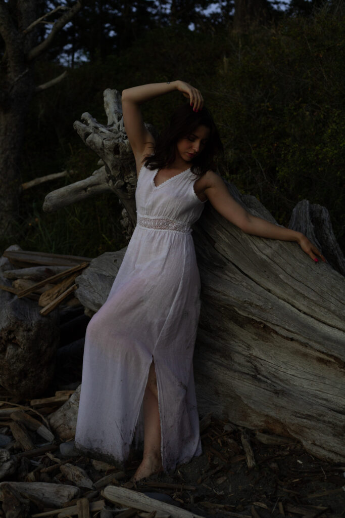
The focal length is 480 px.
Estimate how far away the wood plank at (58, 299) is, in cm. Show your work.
Endpoints: (40, 314), (76, 286)
Real size ~ 39.4 cm
Size in the image = sqrt((76 - 40)**2 + (314 - 286)**2) = 46 px
Distance from the camera = focal length * real size / size in the image = 480 * 39.4 / 46 = 411.1 cm
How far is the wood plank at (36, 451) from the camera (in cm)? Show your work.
Endpoints: (17, 457), (56, 445)
Real size ~ 30.0 cm
Size in the image = sqrt((56 - 17)**2 + (457 - 445)**2) = 41 px
Distance from the camera = focal length * real size / size in the image = 480 * 30.0 / 41 = 351.2 cm
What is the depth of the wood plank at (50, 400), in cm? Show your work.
Endpoints: (30, 404), (68, 397)
Real size ~ 34.0 cm
Size in the image = sqrt((68 - 30)**2 + (404 - 397)**2) = 39 px
Distance from the camera = focal length * real size / size in the image = 480 * 34.0 / 39 = 418.5 cm
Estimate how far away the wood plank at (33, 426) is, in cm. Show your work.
Endpoints: (12, 412), (54, 439)
Real size ~ 40.3 cm
Size in the image = sqrt((54 - 12)**2 + (439 - 412)**2) = 50 px
Distance from the camera = focal length * real size / size in the image = 480 * 40.3 / 50 = 386.9 cm
